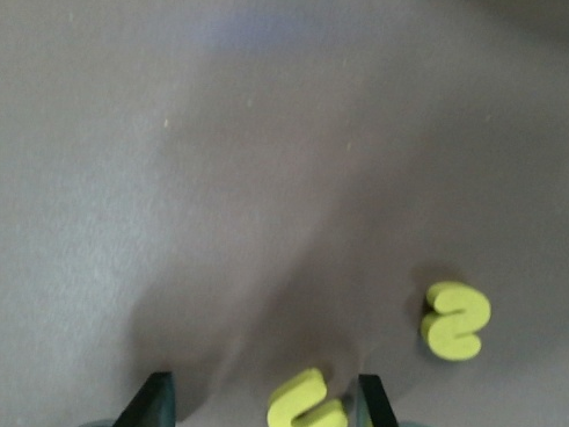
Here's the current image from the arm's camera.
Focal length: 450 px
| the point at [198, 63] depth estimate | 14.2 cm |
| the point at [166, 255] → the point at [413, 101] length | 9.5 cm |
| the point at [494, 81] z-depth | 14.4 cm |
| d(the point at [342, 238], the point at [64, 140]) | 9.4 cm |
